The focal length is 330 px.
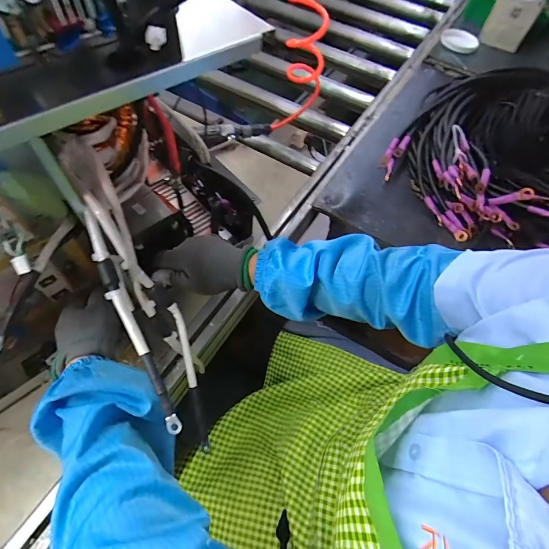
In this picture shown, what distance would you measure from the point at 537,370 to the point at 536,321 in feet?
0.142

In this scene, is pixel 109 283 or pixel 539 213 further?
pixel 539 213

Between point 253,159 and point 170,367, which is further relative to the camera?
point 253,159

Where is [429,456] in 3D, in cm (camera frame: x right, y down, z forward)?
(11.5, 13.4, 24.6)

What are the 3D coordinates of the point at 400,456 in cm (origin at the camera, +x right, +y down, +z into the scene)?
(10.2, 14.7, 26.9)

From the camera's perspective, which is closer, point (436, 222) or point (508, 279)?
point (508, 279)

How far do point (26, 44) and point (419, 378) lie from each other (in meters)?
0.416

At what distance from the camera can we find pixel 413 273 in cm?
37.8

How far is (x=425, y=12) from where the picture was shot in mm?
1091

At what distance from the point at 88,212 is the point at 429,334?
37.4cm

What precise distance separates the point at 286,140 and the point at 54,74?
0.952 m

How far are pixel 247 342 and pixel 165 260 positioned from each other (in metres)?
0.709

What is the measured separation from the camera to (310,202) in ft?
2.074

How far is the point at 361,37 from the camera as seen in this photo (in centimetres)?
101.8

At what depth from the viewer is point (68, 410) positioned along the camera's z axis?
11.63 inches

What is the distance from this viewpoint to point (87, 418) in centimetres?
27.8

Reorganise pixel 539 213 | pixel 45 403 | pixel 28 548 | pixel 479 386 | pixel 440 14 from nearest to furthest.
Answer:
1. pixel 479 386
2. pixel 45 403
3. pixel 28 548
4. pixel 539 213
5. pixel 440 14

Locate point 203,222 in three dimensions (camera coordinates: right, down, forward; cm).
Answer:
(-12.6, -9.2, 58.6)

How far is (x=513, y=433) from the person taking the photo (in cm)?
19.5

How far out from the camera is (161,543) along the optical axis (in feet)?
0.743

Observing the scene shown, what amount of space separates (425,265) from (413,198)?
0.325 meters

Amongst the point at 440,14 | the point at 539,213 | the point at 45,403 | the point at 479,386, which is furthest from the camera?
the point at 440,14

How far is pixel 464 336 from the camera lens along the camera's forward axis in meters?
0.336
